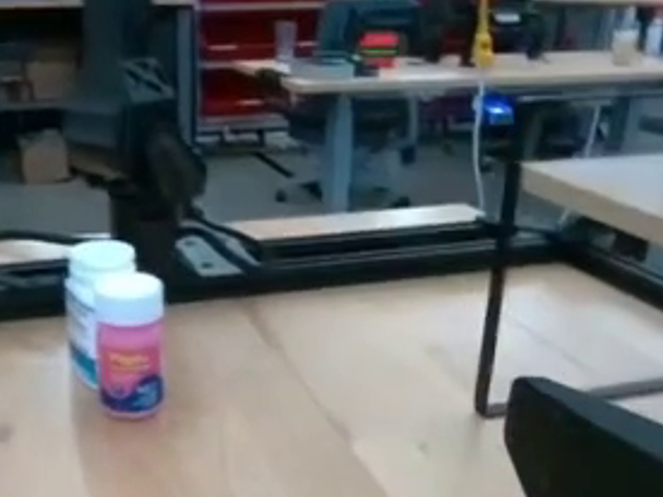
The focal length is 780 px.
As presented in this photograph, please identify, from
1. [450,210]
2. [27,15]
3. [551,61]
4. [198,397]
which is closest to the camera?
[198,397]

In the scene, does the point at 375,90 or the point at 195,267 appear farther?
the point at 375,90

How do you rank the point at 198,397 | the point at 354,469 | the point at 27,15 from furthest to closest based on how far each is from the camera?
the point at 27,15 → the point at 198,397 → the point at 354,469

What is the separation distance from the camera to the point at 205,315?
57.2 cm

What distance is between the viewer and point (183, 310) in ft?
1.90

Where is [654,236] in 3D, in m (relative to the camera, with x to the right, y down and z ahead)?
(0.128, -0.004, 0.349)

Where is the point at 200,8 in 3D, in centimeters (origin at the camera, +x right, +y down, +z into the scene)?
(-72.1, -131.2, 422.0)

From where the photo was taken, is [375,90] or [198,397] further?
[375,90]

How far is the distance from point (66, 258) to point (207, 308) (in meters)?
0.13

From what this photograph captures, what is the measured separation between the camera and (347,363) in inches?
20.36

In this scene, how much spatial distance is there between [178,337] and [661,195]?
0.30 meters

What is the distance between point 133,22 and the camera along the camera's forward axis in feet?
1.73

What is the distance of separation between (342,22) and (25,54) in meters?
1.60

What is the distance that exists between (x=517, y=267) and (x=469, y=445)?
299mm

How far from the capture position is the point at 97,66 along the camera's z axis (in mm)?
526

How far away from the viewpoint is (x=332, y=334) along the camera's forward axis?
0.56 meters

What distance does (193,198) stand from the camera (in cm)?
57.7

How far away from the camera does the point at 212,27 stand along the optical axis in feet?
14.13

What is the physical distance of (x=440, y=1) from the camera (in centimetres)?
291.6

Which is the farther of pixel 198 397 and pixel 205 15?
pixel 205 15

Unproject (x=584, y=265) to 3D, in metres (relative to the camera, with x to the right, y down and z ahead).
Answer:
(0.208, 0.015, 0.712)

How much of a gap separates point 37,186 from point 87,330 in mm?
3620

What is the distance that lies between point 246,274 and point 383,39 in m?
2.31
